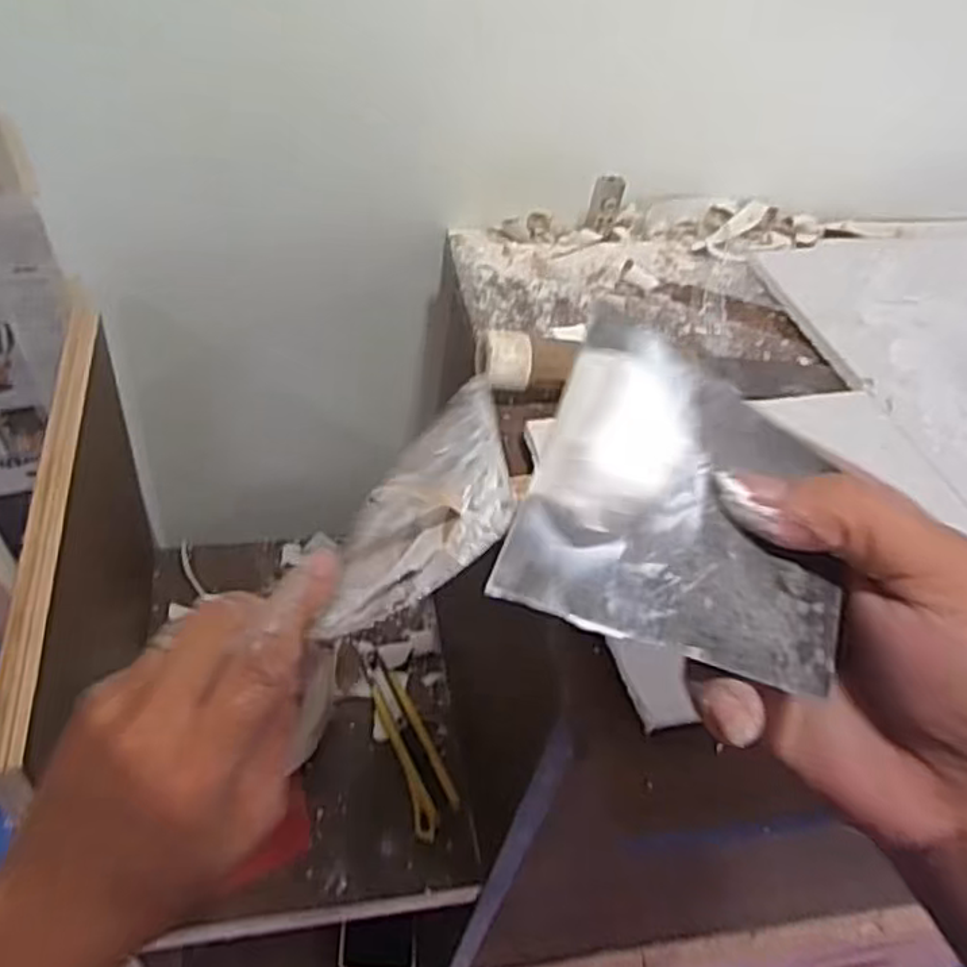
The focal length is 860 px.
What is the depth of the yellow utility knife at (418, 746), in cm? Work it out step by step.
Edge pixels: (373, 650), (440, 832)
Physical size across the line of sight ≈ 16.2 cm
Size in the image = √((440 - 373)² + (832 - 650)²) = 194 px
Distance from the camera = focal length × physical size / size in the image = 860 × 16.2 / 194 = 71.8 cm
